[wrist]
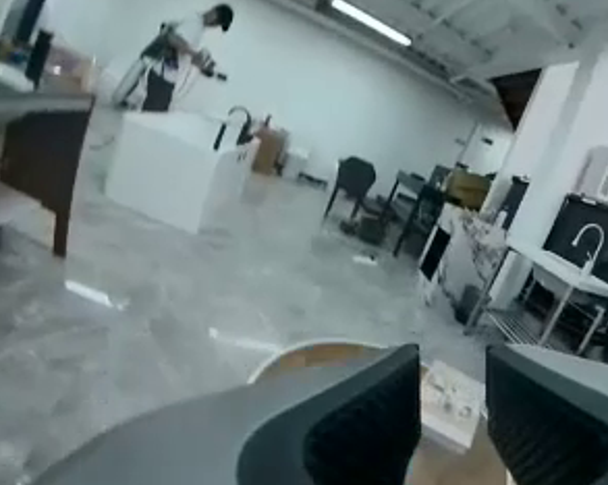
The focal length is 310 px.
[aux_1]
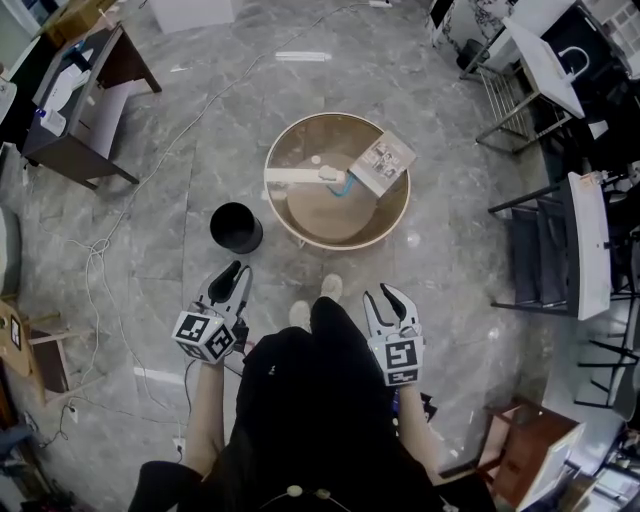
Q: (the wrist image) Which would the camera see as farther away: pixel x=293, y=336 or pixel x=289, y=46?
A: pixel x=289, y=46
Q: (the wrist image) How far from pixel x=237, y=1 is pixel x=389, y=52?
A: approx. 244 centimetres
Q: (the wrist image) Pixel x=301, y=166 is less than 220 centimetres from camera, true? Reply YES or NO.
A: NO
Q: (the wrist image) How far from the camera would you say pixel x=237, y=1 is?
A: approx. 418 centimetres
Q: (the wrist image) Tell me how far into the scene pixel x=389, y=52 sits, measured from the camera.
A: approx. 416 centimetres
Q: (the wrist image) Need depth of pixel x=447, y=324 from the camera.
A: approx. 206 centimetres
